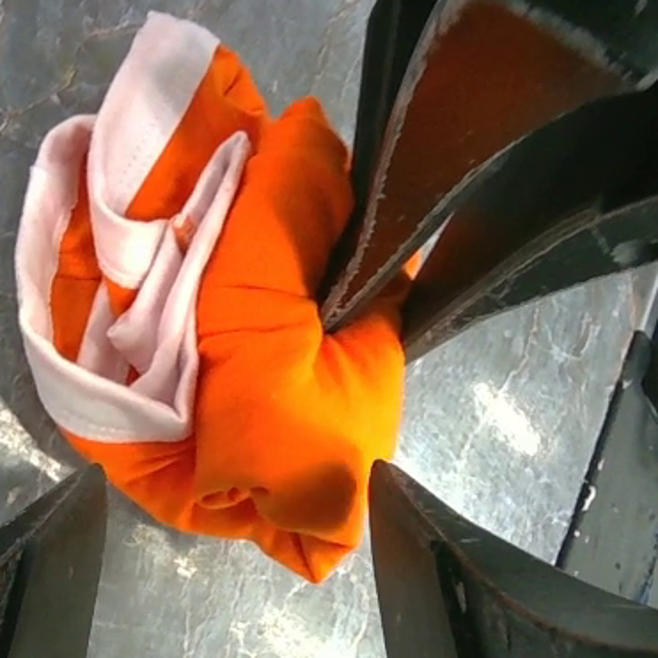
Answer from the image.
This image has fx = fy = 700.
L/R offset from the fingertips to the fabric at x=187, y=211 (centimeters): 1.2 to the left
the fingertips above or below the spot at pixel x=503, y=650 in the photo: above
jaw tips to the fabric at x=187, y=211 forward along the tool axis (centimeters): 5.3
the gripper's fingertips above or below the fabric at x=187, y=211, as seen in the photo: below
